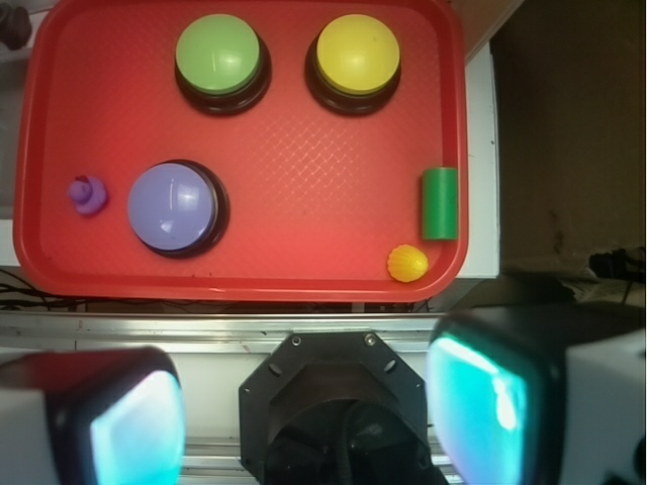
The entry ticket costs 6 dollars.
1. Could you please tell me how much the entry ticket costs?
6 dollars
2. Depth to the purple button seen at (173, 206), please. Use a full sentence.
The depth of the purple button seen at (173, 206) is 26.7 cm.
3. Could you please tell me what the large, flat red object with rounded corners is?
A red plastic tray
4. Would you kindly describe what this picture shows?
A robot gripper is positioned near a red tray holding green, yellow and purple round push buttons, a small purple toy, a green cylinder and a small yellow shell-shaped object.
